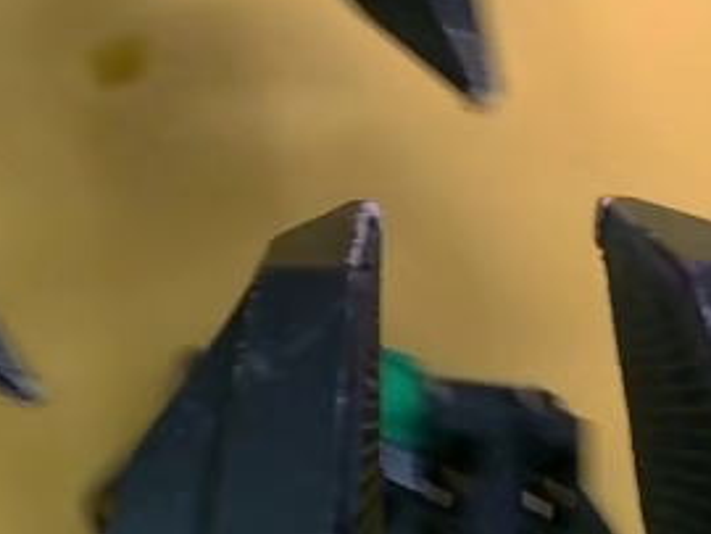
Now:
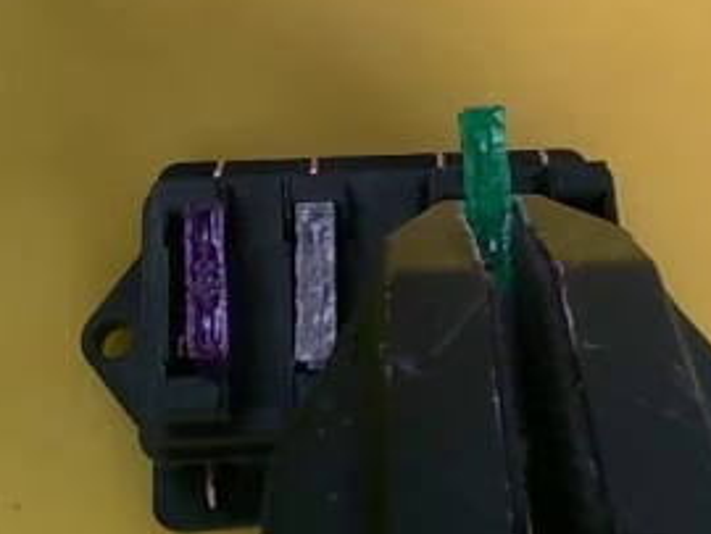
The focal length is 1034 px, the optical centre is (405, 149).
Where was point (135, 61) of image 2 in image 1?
[183, 241]
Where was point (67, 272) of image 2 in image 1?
[96, 424]
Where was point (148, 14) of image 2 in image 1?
[201, 200]
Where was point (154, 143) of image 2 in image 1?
[189, 317]
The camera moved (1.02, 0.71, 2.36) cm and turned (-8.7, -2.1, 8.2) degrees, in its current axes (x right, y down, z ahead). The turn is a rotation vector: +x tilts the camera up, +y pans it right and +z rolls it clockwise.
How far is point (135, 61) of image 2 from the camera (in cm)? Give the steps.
Same point in image 1: (183, 241)
Lens distortion: small
With the camera's turn undone = (183, 241) rotated by (8.7, 2.1, -8.2) degrees = (227, 112)
Parallax in x = 227 − 135 = 92 px
Pixels from centre = 227 − 405 = -178 px
Depth = (focal length × move right − pixels from centre × move ahead) / parallax = (1034 × 1.02 − (-178) × 2.36) / 92 = (1054.68 − (-420.08)) / 92 = 1474.76 / 92 = 16.0 cm
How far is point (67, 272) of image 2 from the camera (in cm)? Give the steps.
Same point in image 1: (96, 424)
Lens distortion: small
With the camera's turn undone = (96, 424) rotated by (8.7, 2.1, -8.2) degrees = (175, 296)
Parallax in x = 175 − 67 = 108 px
Pixels from centre = 175 − 405 = -230 px
Depth = (focal length × move right − pixels from centre × move ahead) / parallax = (1034 × 1.02 − (-230) × 2.36) / 108 = (1054.68 − (-542.8)) / 108 = 1597.48 / 108 = 14.8 cm
